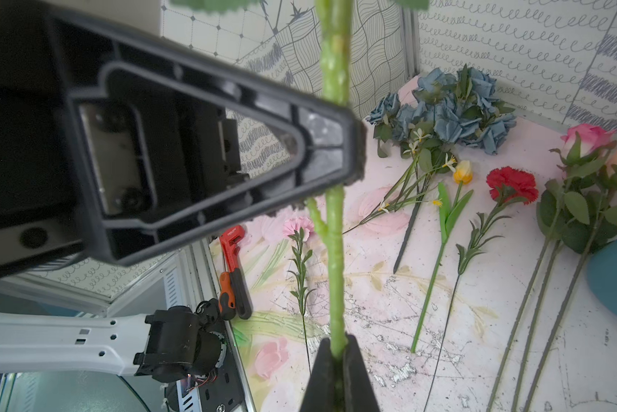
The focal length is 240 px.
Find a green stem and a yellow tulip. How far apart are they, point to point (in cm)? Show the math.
Green stem: pixel (443, 243), depth: about 41.3 cm
Yellow tulip: pixel (463, 175), depth: about 43.9 cm
Gap across the image: about 12.1 cm
Depth gap = 43.9 - 41.3 = 2.6 cm
Distance = sqrt(gap across the image^2 + depth gap^2) = sqrt(12.1^2 + 2.6^2) = 12.4 cm
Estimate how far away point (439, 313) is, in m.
0.370
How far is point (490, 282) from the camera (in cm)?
36.7
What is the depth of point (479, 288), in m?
0.369
